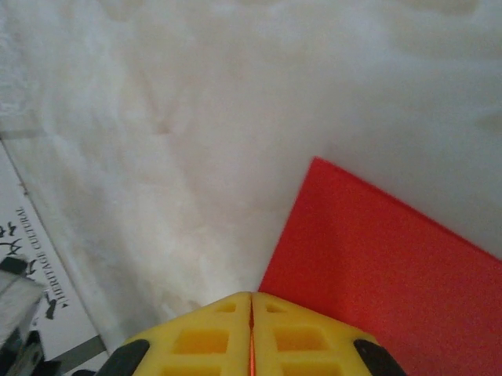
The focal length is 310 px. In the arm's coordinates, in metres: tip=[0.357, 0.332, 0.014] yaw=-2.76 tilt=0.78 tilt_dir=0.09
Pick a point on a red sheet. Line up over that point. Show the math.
Red sheet: at (359, 258)
Going straight down, the gripper lands at: (257, 304)
Error right in the image ≈ 0.031 m
Error up in the image ≈ 0.026 m
Image right, in the arm's axes = (cos(yaw), sin(yaw)) = (cos(-2.76), sin(-2.76)) = (-0.928, -0.372)
Image up, in the arm's axes = (-sin(yaw), cos(yaw)) = (0.372, -0.928)
Move = error right × image right + error up × image up = 0.031 × (-0.928, -0.372) + 0.026 × (0.372, -0.928) = (-0.019, -0.036) m
Goal = tip + move = (0.357, 0.332) + (-0.019, -0.036) = (0.338, 0.296) m
Length of the move = √((-0.019)² + (-0.036)²) = 0.041 m
Lined up before moving (within 0.02 m)? 0.041 ≥ 0.02, so no
